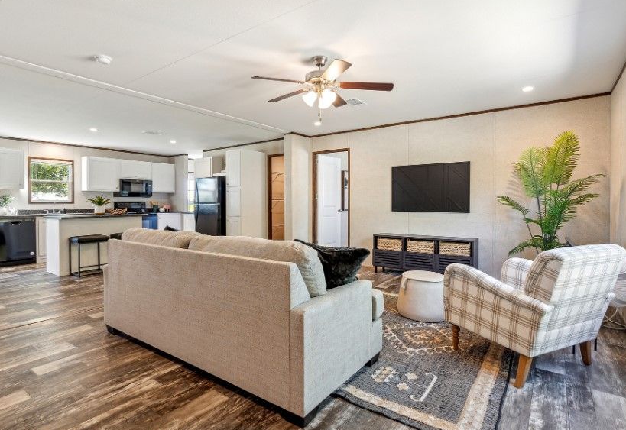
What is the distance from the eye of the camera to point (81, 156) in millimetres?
7637

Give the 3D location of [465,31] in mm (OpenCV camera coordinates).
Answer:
(1155, -1389, 2614)

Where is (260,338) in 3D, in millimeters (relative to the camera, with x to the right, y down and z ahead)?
(-282, 659, 1862)

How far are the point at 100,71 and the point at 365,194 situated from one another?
416cm

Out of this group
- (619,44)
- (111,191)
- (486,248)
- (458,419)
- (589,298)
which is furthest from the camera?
(111,191)

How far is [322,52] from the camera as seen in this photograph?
9.70ft

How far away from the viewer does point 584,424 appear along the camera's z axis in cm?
181

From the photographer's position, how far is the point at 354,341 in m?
2.13

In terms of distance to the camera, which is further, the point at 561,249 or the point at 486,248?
the point at 486,248

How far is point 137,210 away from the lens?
8.41 metres

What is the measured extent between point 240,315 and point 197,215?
5.99 meters

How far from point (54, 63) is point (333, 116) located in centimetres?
340

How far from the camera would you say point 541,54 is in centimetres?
303

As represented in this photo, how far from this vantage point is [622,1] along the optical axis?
7.37ft

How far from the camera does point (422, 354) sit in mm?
2602

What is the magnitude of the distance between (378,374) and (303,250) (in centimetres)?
105

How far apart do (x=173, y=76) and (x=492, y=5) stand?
292 cm

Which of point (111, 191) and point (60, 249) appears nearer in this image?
point (60, 249)

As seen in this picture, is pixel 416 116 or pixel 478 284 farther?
pixel 416 116

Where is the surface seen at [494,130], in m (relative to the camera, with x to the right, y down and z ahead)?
(2.52, -1.18, 4.83)

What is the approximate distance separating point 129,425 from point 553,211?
4.19 m

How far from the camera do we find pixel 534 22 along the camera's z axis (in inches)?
98.0

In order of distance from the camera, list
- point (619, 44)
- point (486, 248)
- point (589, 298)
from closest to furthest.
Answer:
1. point (589, 298)
2. point (619, 44)
3. point (486, 248)
